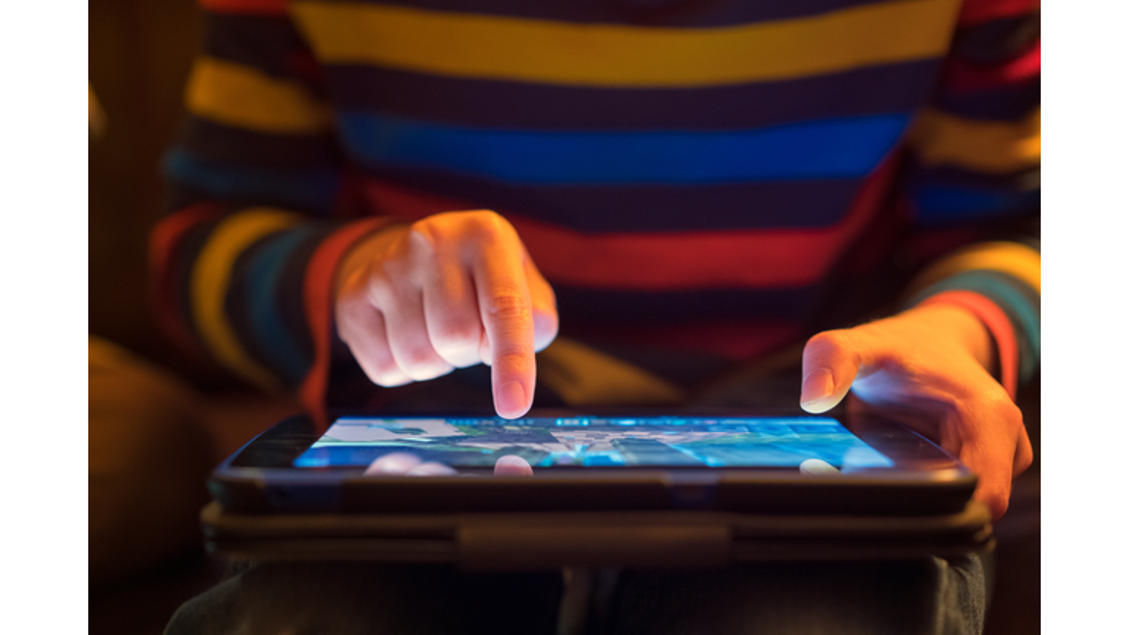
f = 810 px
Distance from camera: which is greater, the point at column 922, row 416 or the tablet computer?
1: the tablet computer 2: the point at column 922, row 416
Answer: 2
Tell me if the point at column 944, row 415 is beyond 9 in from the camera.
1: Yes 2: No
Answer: 1
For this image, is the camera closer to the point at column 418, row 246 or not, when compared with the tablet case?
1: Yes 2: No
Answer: 2
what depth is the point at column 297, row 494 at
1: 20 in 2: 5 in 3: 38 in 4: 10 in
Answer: 4
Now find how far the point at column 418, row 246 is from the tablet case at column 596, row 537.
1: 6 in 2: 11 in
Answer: 1
